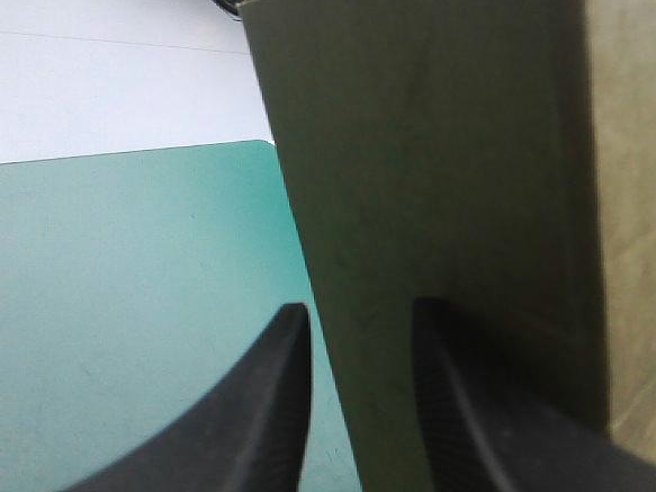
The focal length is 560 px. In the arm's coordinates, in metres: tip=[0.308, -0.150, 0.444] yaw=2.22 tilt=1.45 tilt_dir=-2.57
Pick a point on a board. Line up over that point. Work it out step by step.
Board: at (450, 154)
Going straight down, the gripper lands at: (363, 340)
Error right in the picture ≈ -0.009 m (as if seen from straight overhead; perspective puts the point's pixel right of the landing spot)
Error up in the picture ≈ -0.002 m
Picture right, in the arm's axes = (cos(yaw), sin(yaw)) = (cos(2.22), sin(2.22)) = (-0.605, 0.797)
Picture up, in the arm's axes = (-sin(yaw), cos(yaw)) = (-0.797, -0.605)
Move = error right × picture right + error up × picture up = -0.009 × (-0.605, 0.797) + (-0.002) × (-0.797, -0.605) = (0.007, -0.006) m
Target = tip + move = (0.308, -0.150) + (0.007, -0.006) = (0.315, -0.156) m
Distance to move = √(0.007² + (-0.006)²) = 0.009 m
Lined up to begin with (within 0.02 m)? 0.009 < 0.02, so yes
